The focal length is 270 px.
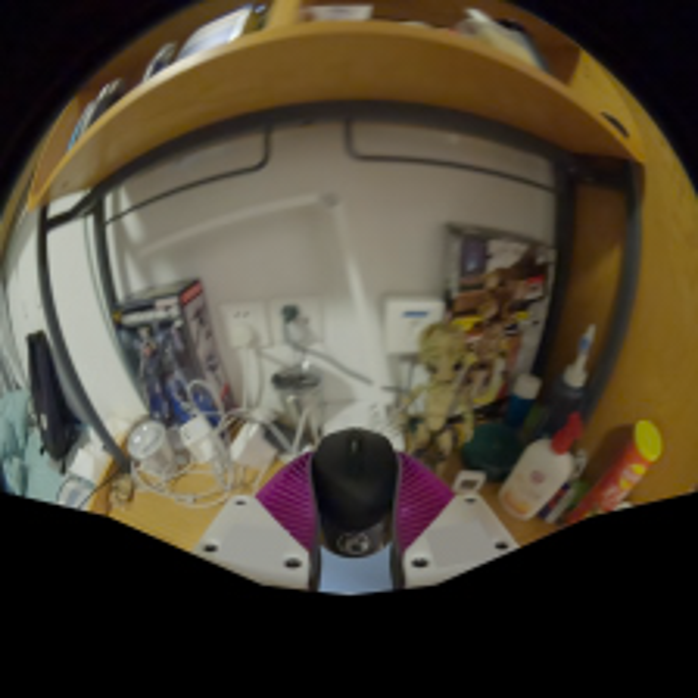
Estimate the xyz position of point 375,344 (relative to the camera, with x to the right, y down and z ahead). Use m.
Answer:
(0.046, -0.007, 0.486)

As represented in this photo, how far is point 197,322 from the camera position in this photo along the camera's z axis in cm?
41.4

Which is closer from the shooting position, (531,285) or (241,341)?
(531,285)

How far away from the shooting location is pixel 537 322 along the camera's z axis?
0.39 metres

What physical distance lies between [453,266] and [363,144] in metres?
0.23

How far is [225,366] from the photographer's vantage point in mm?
509

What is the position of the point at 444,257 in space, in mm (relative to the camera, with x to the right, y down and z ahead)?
(154, -149, 410)

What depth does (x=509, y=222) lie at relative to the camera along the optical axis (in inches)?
14.82

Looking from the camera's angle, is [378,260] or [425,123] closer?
[425,123]

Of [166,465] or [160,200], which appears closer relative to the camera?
[160,200]

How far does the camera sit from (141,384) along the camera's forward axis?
438 millimetres

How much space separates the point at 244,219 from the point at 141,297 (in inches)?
9.01

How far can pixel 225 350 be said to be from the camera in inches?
19.40

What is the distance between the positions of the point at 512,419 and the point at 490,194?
0.40 meters

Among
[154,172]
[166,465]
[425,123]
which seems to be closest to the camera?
[425,123]

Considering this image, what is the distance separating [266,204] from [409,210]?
0.22m

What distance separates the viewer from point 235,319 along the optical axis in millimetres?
454

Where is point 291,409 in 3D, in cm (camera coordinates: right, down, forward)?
(-9.8, 10.4, 44.5)

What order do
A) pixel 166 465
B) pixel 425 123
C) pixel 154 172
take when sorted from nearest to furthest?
pixel 425 123
pixel 154 172
pixel 166 465

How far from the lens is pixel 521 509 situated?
28.8 cm

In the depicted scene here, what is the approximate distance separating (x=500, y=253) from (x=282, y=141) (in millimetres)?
368

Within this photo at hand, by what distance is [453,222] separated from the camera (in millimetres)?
383

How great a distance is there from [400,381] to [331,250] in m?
0.28
